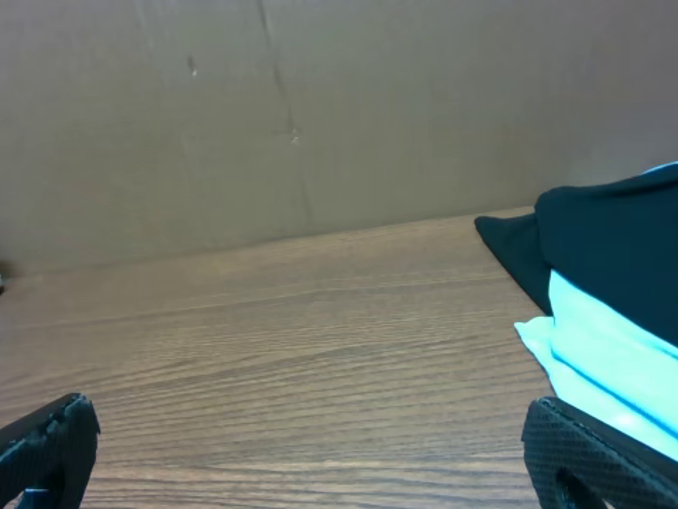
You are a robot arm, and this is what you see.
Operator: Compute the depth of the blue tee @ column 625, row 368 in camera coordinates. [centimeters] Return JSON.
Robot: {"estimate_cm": 32.1}
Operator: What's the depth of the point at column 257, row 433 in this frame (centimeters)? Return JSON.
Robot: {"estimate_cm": 33.7}
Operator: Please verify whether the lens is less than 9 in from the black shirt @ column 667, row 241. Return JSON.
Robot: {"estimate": false}
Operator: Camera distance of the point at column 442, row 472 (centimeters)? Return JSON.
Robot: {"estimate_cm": 28.5}
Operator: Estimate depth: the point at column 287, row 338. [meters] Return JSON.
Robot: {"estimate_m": 0.438}
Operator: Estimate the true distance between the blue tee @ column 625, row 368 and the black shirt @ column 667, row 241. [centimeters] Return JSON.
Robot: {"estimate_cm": 18.7}
